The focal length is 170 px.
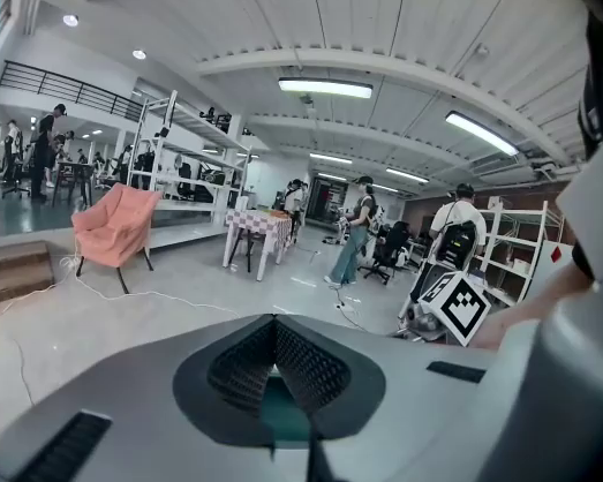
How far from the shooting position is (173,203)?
6.711 ft

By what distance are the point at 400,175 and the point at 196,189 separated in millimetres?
6116

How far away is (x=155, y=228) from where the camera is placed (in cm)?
215.5

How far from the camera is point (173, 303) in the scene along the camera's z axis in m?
1.215

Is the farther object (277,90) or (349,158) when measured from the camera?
(349,158)

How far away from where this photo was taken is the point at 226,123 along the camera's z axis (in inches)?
214.33

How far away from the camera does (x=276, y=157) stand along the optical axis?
4.850m

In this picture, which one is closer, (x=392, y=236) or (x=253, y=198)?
(x=392, y=236)

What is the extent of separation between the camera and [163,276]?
1484mm

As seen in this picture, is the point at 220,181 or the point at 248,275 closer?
the point at 248,275

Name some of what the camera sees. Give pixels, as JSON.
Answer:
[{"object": "checked table", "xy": [257, 231]}, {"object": "pink armchair", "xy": [113, 227]}]

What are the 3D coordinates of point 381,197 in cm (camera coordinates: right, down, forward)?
(237.6, -124.7, 492.3)

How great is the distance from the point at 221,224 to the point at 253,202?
6.157ft

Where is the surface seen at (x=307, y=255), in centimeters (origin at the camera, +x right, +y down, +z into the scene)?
(12.5, 30.9, 372.4)

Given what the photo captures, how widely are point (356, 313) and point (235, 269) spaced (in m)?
1.613

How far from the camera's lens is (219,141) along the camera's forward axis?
2.687m

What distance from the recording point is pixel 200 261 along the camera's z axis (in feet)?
6.841

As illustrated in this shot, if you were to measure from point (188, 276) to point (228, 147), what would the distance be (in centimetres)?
273.4
